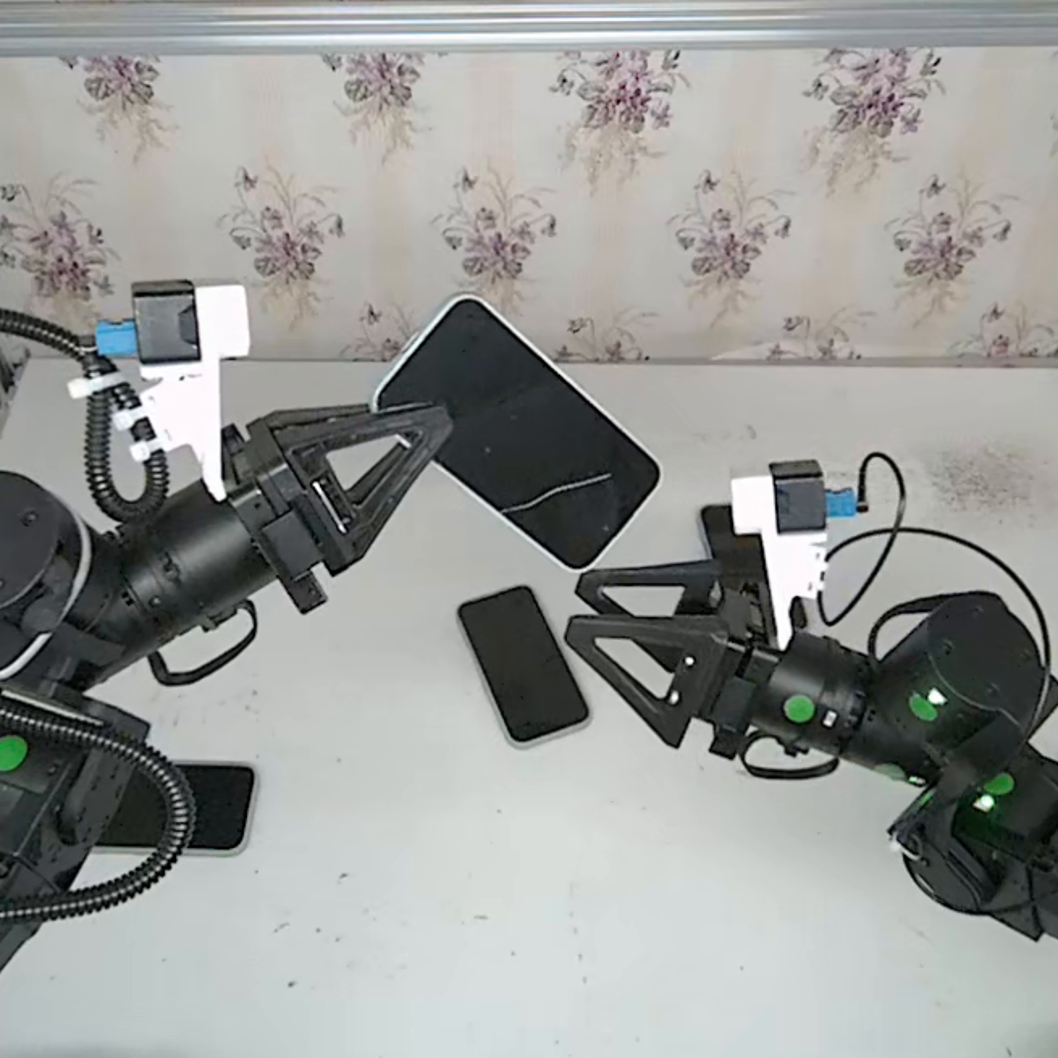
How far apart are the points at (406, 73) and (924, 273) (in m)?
0.566
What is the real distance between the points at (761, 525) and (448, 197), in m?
0.672
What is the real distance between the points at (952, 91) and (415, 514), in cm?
79.9
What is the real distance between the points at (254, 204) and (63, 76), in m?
0.200
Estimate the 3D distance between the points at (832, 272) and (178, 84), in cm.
66.6
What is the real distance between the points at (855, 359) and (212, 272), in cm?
69.1
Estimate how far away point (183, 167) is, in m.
1.130
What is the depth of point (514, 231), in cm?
118.8
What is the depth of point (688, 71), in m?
1.071
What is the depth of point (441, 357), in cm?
53.4
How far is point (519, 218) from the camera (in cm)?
118.0
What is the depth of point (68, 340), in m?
0.492
